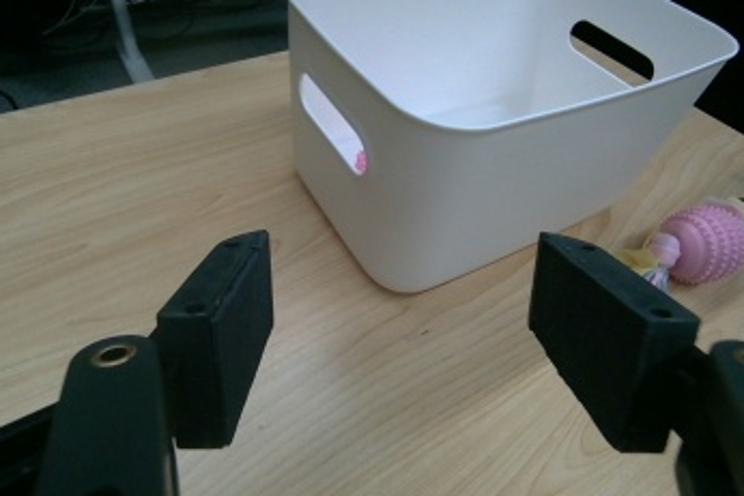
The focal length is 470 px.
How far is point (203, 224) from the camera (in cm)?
33.9
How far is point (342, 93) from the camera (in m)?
0.244
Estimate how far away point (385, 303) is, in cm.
31.5
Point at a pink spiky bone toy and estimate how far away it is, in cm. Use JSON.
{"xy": [706, 239], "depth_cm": 31.9}
